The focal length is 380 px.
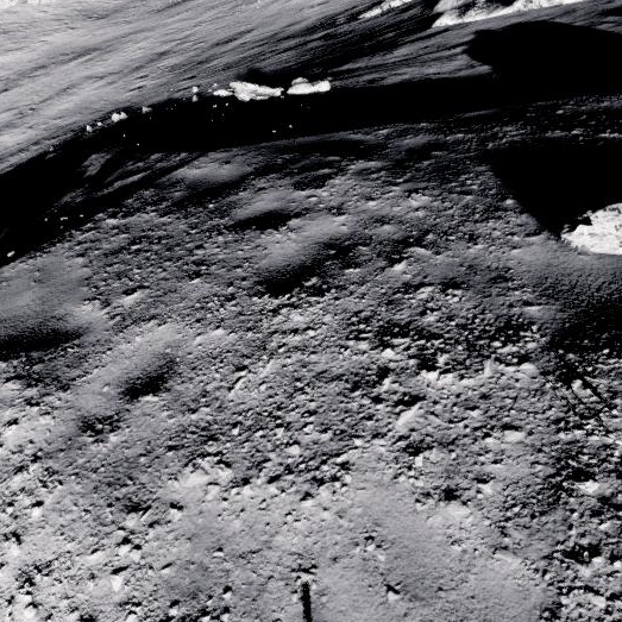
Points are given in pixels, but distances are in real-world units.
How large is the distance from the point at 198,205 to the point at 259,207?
0.83m

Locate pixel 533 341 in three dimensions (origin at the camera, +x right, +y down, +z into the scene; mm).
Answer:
(1384, 193, 2414)

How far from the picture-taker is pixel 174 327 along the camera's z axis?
302cm

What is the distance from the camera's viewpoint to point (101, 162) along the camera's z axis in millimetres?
7947

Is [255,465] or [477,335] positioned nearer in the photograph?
[255,465]

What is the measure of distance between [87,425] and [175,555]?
1.13 metres

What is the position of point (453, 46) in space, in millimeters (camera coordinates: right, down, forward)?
(4639, -8616, 12571)

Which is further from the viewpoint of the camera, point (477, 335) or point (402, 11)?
point (402, 11)

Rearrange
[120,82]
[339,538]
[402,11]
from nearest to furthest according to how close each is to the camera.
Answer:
[339,538], [402,11], [120,82]

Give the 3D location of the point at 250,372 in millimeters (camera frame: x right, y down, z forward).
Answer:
(-420, 425, 2602)

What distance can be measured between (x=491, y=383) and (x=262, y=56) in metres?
25.5

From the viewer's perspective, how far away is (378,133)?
541 centimetres

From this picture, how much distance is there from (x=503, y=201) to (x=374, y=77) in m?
9.58

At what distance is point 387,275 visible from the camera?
3.04 m

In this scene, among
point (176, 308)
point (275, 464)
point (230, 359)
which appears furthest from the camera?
point (176, 308)

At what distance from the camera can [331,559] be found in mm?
1803

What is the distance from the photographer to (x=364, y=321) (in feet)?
9.00

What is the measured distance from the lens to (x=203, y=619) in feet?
5.65

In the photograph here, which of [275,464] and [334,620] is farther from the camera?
[275,464]

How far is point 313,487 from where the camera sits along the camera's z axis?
80.1 inches

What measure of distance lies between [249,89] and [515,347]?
9.65 meters

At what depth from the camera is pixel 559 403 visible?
83.9 inches

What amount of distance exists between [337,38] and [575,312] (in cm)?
2297
